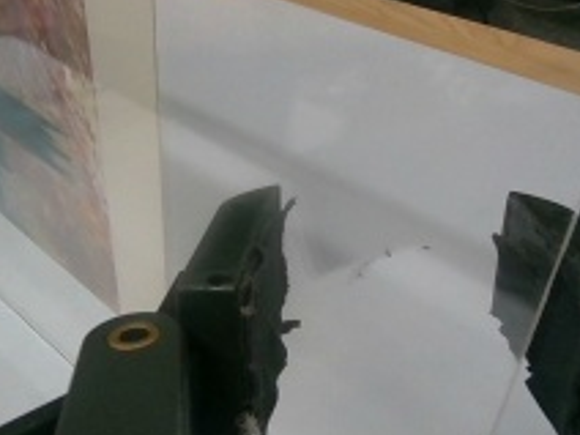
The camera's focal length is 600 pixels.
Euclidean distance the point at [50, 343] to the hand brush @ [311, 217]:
No hand brush visible
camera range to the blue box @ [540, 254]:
Can't see any blue box
pixel of the panel:
[373, 88]
depth reading for the point at [253, 346]:
7.8 cm
